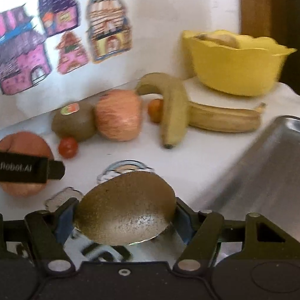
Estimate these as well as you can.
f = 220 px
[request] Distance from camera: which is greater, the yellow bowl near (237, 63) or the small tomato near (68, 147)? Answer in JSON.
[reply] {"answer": "yellow bowl"}
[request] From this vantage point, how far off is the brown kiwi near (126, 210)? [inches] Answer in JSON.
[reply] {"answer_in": 4.3}
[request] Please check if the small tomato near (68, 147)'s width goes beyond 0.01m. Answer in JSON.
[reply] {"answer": true}
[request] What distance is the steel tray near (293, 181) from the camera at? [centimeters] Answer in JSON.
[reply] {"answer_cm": 18.3}
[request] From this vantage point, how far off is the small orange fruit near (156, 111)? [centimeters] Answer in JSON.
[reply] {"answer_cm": 29.2}
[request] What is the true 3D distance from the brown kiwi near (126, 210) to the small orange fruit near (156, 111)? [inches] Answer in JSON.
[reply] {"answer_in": 8.0}
